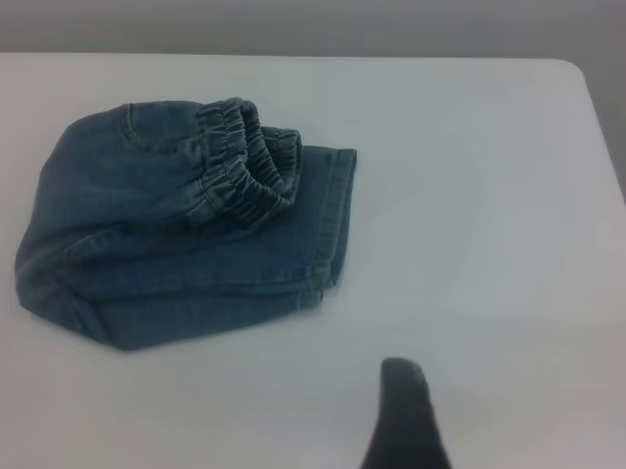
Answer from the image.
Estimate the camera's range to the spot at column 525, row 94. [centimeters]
Roughly 68.8cm.
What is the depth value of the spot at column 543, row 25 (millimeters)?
Roughly 753mm.
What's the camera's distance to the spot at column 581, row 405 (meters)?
Roughly 0.456m.
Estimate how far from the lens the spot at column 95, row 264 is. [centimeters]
Roughly 50.1cm.
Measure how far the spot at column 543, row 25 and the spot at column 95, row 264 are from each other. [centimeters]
Roughly 60.9cm.
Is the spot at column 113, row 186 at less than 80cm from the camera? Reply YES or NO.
YES.
